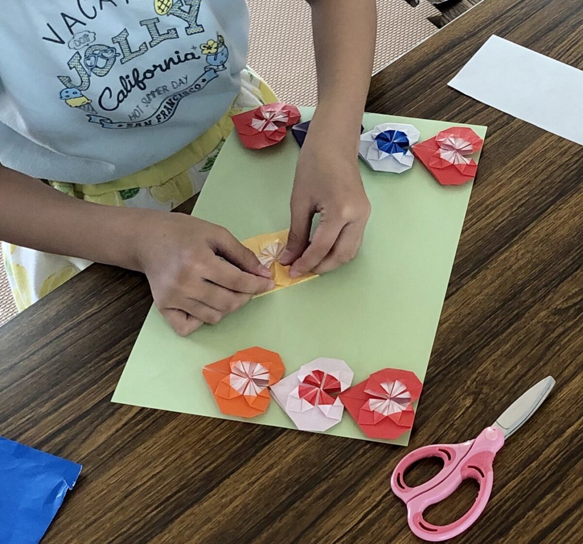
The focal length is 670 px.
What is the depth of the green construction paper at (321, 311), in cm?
55.0
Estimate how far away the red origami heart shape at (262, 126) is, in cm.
66.1
